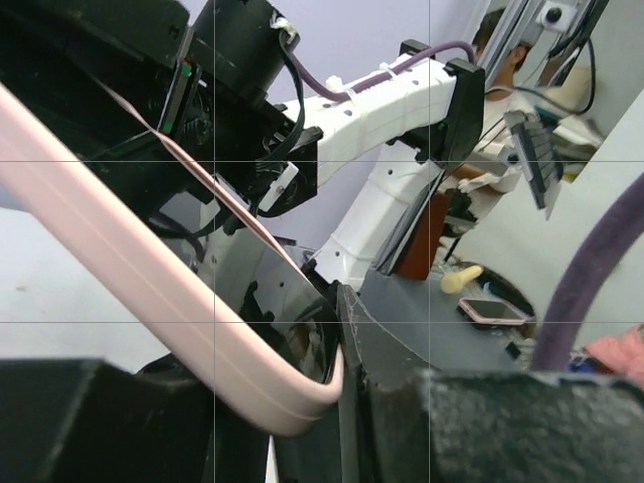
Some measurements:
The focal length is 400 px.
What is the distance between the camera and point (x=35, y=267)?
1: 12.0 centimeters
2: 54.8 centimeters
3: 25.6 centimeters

2

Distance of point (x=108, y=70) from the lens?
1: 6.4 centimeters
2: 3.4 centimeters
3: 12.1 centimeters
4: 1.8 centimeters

3

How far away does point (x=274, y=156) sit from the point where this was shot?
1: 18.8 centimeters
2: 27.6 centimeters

2

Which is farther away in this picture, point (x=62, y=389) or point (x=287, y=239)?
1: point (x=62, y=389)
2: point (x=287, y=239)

2

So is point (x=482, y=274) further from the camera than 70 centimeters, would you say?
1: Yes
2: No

1

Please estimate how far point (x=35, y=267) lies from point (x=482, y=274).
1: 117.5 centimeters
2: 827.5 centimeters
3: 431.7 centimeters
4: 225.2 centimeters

1

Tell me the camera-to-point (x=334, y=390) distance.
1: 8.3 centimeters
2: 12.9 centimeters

1

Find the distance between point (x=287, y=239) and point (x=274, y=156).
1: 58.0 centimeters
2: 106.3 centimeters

1

